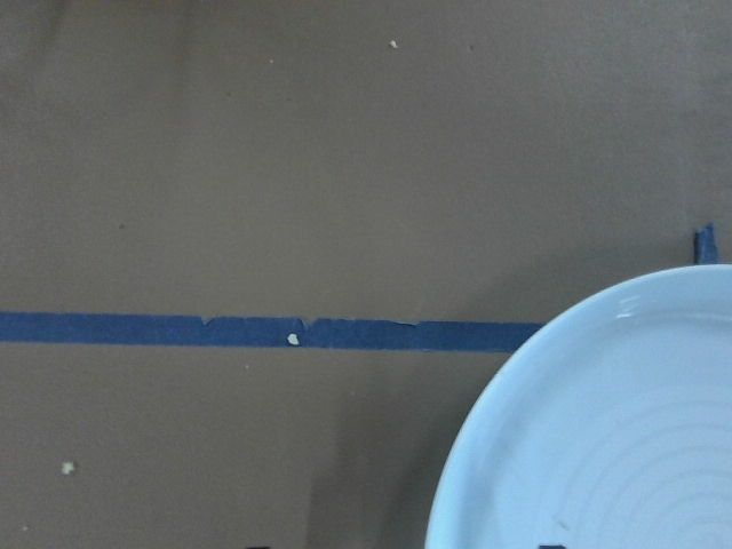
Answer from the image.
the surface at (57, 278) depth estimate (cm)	17.1
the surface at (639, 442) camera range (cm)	16.4
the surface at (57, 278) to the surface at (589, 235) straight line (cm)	17.6
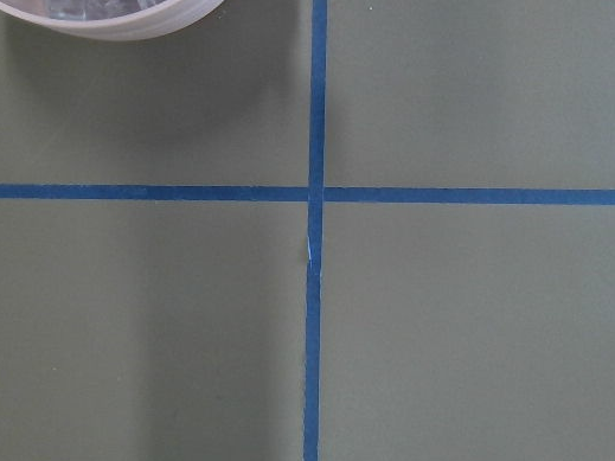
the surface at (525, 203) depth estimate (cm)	35.9
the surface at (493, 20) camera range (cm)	36.1
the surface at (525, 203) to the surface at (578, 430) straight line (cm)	15.3
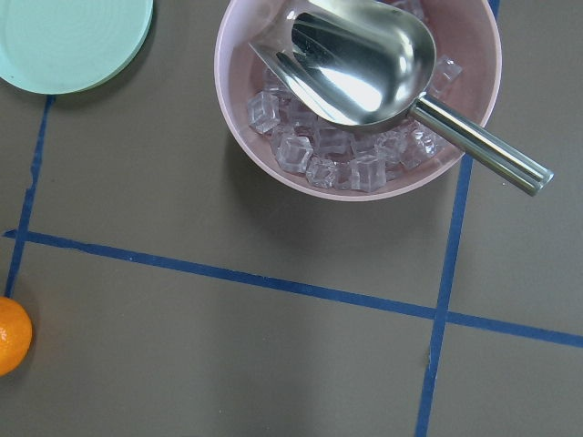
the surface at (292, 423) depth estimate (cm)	37.8
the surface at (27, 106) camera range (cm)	41.5
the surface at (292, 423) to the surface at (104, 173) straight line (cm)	29.3
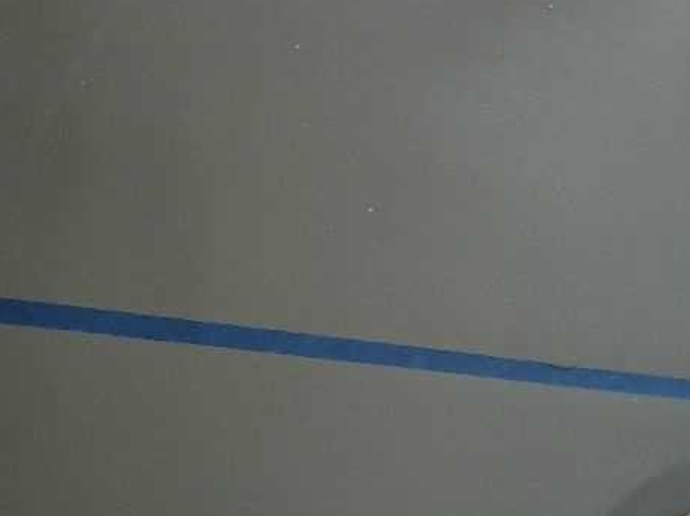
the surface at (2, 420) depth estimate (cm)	26.6
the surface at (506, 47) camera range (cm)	33.9
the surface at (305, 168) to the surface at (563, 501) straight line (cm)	19.0
